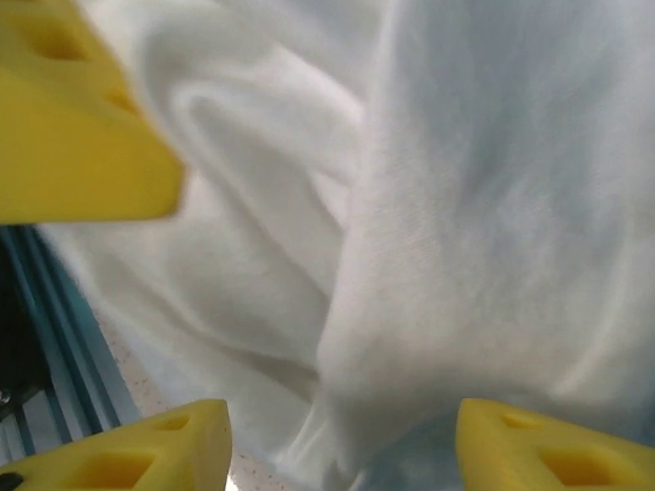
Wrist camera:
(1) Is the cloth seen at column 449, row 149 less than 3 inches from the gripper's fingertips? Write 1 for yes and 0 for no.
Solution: 1
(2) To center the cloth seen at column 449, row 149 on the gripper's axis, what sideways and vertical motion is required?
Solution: right: 0.6 inches and up: 2.1 inches
